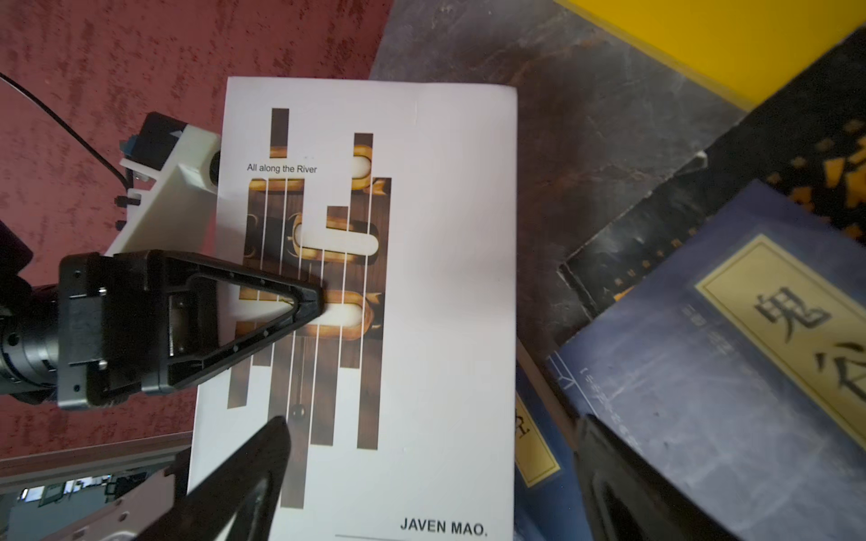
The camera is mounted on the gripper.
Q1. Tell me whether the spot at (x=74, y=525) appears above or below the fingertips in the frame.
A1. below

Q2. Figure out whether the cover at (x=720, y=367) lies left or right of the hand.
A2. right

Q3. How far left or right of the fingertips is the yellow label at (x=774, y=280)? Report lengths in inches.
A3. right: 5.2 inches

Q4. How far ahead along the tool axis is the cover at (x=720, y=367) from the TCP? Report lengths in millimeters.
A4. about 33 millimeters

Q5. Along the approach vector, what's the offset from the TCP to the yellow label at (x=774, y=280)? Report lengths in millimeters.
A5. about 36 millimeters

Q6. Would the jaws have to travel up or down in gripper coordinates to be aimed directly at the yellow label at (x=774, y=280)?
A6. up

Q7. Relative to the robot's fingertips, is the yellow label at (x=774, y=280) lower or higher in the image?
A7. higher

